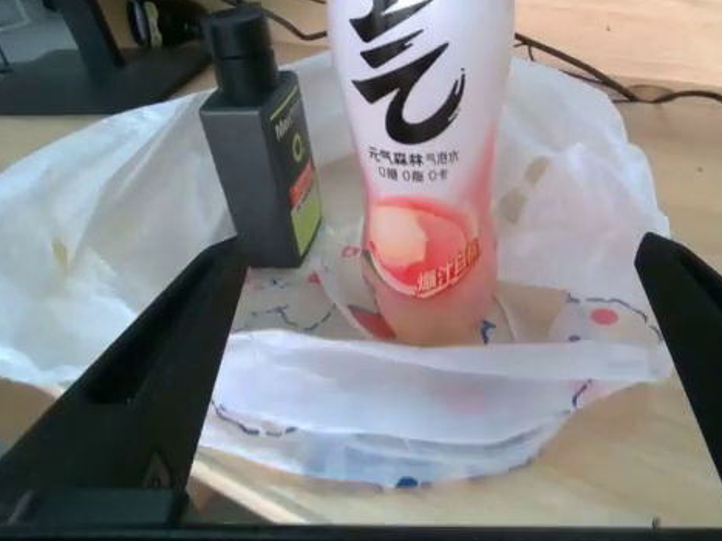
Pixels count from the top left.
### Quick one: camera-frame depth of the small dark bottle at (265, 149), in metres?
0.254 m from the camera.

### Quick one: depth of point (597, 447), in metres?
0.203 m from the camera.

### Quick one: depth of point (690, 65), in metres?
0.415 m from the camera.

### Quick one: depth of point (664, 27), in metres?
0.410 m from the camera.

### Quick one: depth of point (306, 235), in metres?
0.301 m from the camera.

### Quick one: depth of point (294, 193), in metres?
0.282 m from the camera.

